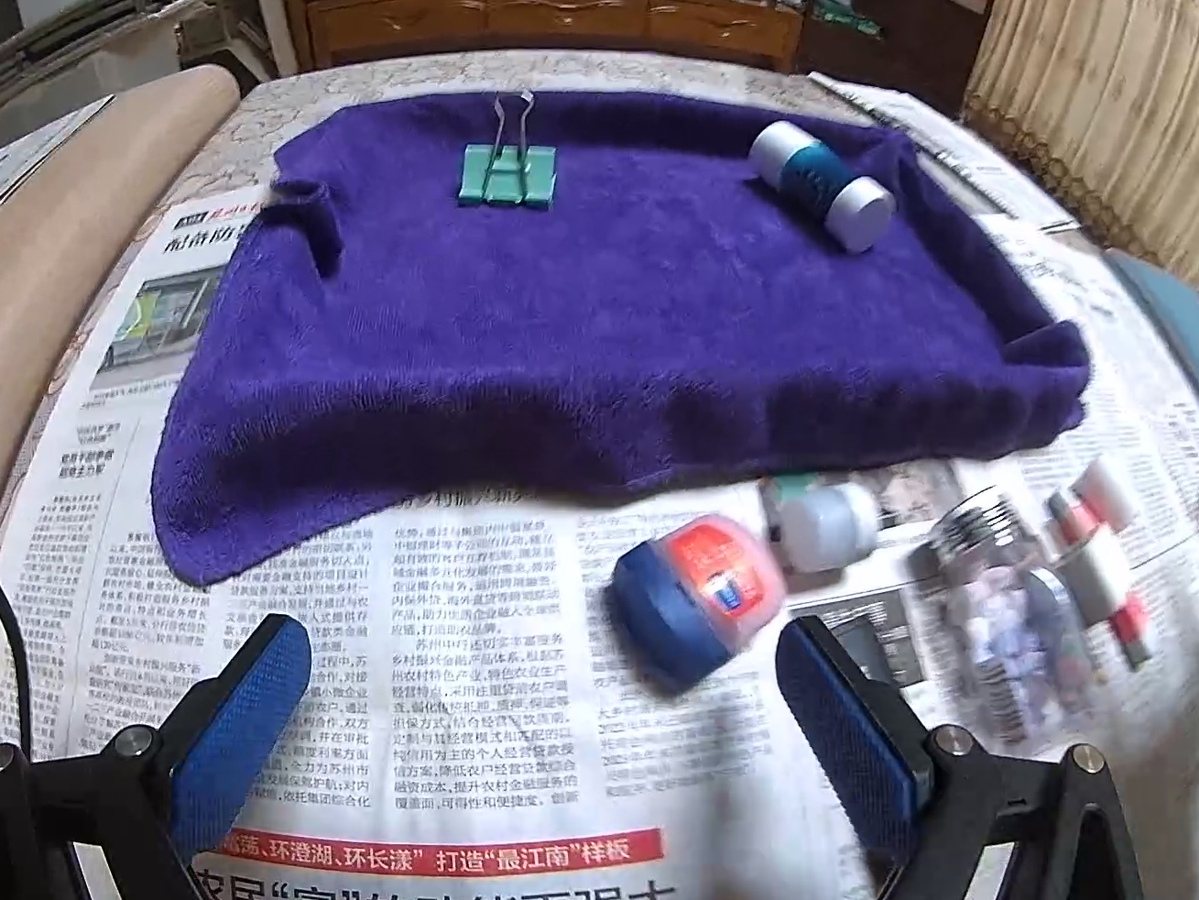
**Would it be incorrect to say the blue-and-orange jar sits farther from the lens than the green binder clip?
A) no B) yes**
B

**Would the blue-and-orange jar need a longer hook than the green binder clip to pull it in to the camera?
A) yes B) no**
B

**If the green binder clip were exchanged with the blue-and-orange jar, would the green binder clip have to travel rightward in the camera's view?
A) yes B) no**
A

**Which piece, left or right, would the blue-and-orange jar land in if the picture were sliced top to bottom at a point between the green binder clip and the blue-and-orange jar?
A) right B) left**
A

